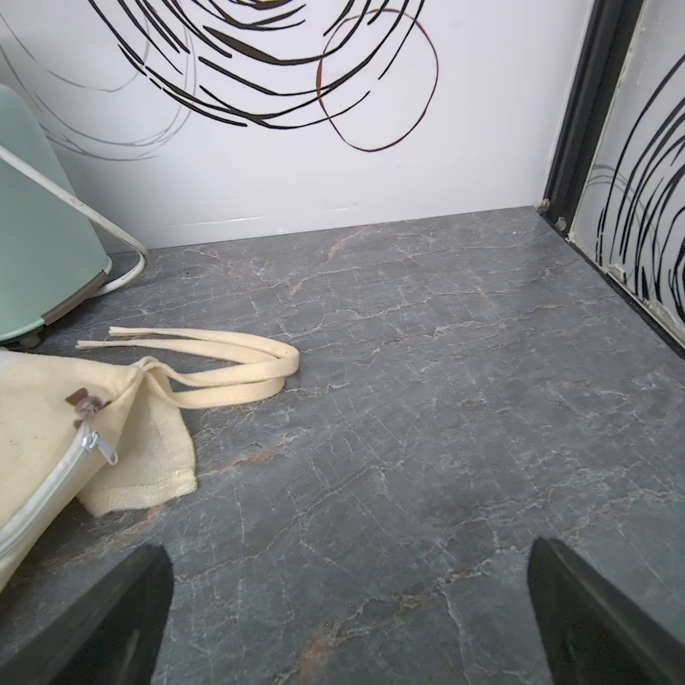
To line the gripper up with the zipper located at <7, 533>, it needs to move 14 centimetres to the left.
